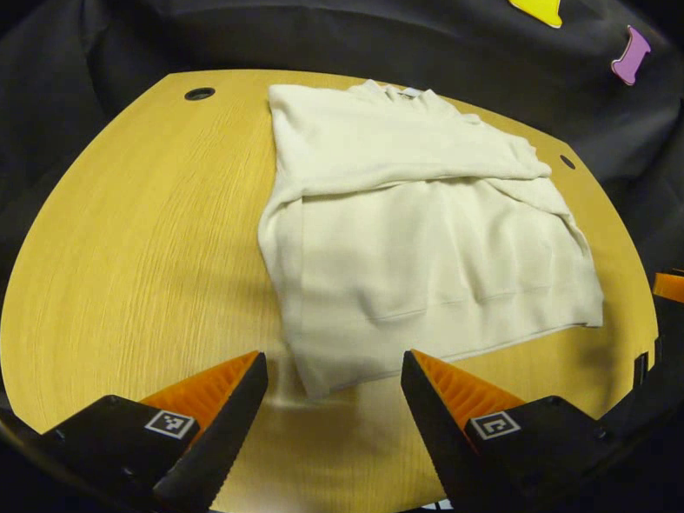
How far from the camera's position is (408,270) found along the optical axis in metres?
0.21

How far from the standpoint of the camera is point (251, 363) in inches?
5.17

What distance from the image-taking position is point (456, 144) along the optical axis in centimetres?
31.9

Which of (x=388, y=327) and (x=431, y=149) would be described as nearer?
(x=388, y=327)

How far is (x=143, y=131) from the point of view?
27.4 centimetres

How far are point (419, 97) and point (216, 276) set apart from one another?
0.47 meters

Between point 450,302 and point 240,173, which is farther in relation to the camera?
point 240,173

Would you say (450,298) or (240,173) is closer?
(450,298)

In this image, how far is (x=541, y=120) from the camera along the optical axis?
49.1 centimetres

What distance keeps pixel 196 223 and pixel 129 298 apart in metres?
0.10

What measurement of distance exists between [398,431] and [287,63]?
2.153 feet

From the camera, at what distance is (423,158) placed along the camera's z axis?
0.930 ft

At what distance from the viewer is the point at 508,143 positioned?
385mm

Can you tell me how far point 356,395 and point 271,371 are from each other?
6.2cm

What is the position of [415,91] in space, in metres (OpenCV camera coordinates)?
(0.151, -0.375, 0.455)

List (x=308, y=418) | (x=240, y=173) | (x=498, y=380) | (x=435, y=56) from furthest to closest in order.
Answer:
(x=435, y=56) → (x=240, y=173) → (x=498, y=380) → (x=308, y=418)

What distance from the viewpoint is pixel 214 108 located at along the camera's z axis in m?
0.32

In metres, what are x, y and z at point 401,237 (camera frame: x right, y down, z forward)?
(0.051, -0.018, 0.232)

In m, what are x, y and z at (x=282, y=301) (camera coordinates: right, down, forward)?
(-0.043, 0.037, 0.193)

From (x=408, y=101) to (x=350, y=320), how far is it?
16.77 inches

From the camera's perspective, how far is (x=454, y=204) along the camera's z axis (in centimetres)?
26.7

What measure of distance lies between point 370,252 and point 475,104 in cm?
55.5

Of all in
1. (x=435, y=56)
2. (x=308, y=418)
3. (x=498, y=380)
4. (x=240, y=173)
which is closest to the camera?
(x=308, y=418)
